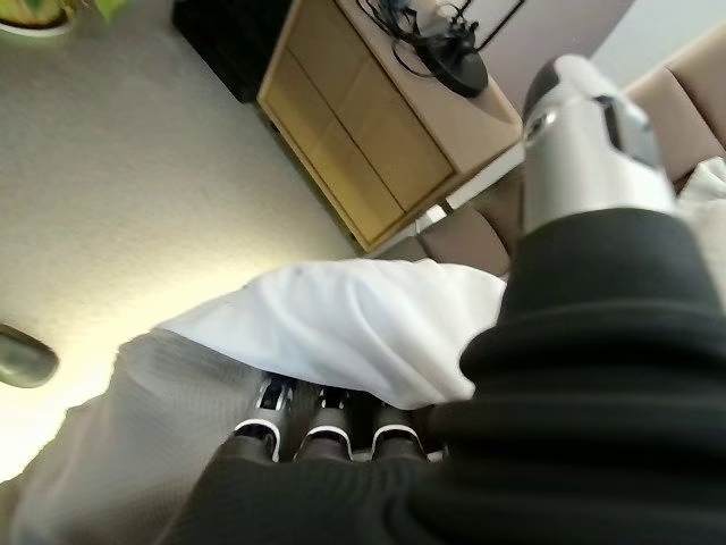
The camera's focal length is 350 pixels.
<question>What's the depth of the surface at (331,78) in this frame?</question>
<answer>652 mm</answer>
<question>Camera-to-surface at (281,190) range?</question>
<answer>750 mm</answer>
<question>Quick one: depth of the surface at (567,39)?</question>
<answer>758 mm</answer>
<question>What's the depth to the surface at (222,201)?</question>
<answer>679 mm</answer>
